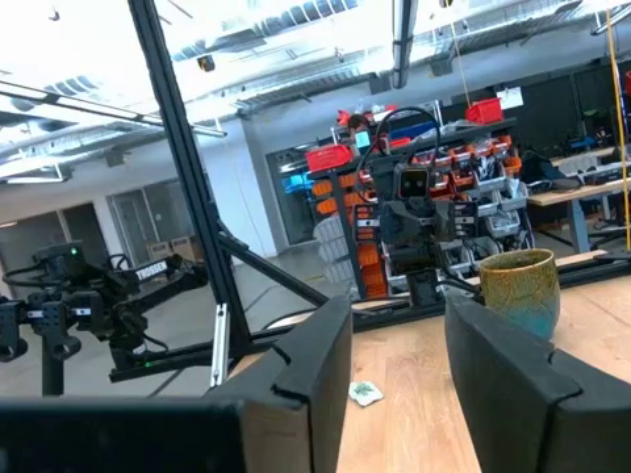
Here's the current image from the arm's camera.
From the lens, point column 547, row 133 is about 4812 millimeters away.
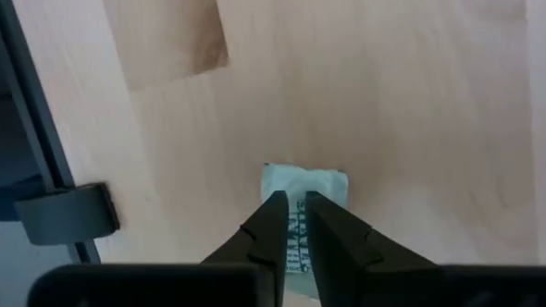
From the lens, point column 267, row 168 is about 120 millimeters away.
